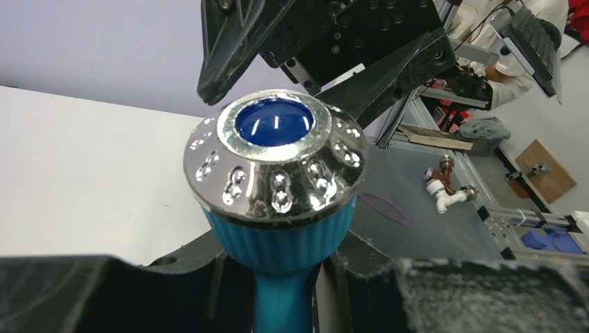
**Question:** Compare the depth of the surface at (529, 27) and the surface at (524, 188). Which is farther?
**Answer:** surface at (524, 188)

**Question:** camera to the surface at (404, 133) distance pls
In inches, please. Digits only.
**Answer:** 37.0

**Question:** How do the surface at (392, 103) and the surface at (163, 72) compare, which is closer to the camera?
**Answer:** surface at (392, 103)

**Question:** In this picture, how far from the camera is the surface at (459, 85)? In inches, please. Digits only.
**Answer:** 51.1

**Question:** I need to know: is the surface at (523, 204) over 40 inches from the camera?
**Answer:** yes

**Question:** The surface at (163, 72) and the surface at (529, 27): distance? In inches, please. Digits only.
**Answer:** 31.7

